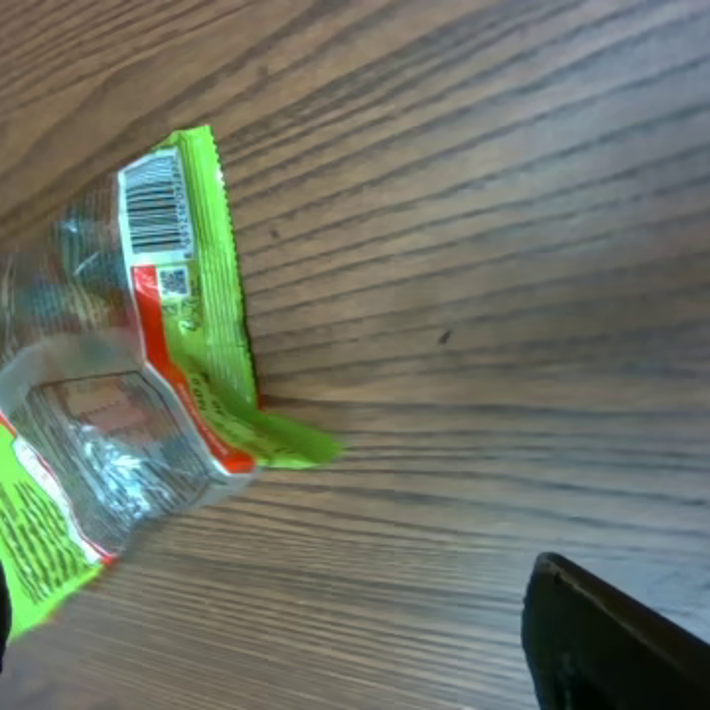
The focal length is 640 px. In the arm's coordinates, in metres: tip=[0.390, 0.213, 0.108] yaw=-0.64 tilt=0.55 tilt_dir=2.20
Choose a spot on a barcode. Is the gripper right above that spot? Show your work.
Barcode: pixel (154, 198)
Where the gripper would land: (461, 382)
Offset right in the picture ≈ -0.100 m
Offset up in the picture ≈ 0.051 m
Picture right, in the arm's axes = (cos(yaw), sin(yaw)) = (cos(-0.64), sin(-0.64)) = (0.802, -0.597)
Picture up, in the arm's axes = (-sin(yaw), cos(yaw)) = (0.597, 0.802)
Move = offset right * picture right + offset up * picture up = -0.100 * (0.802, -0.597) + 0.051 * (0.597, 0.802) = (-0.050, 0.101) m
Goal = tip + move = (0.390, 0.213) + (-0.050, 0.101) = (0.340, 0.314) m
Distance to move = sqrt((-0.050)^2 + 0.101^2) = 0.113 m
Lined up (within 0.02 m)? 0.113 >= 0.02, so no
